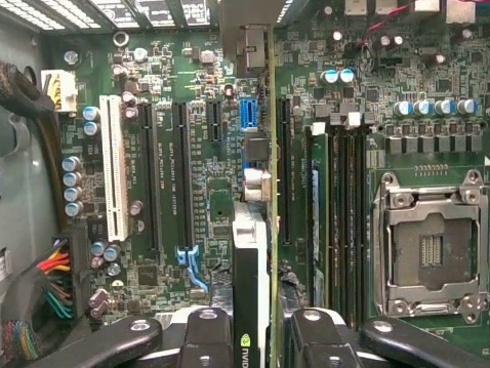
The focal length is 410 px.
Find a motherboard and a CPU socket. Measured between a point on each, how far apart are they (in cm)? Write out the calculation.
Motherboard: pixel (403, 126), depth ~ 25.2 cm
CPU socket: pixel (431, 231), depth ~ 25.6 cm
Gap across the image ~ 6.9 cm
Depth gap = 25.6 - 25.2 = 0.4 cm
Straight-line distance = sqrt(gap across the image**2 + depth gap**2) = sqrt(6.9**2 + 0.4**2) = 6.9 cm
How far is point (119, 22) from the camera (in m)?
0.22
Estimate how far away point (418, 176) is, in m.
0.26
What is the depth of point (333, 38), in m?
0.24
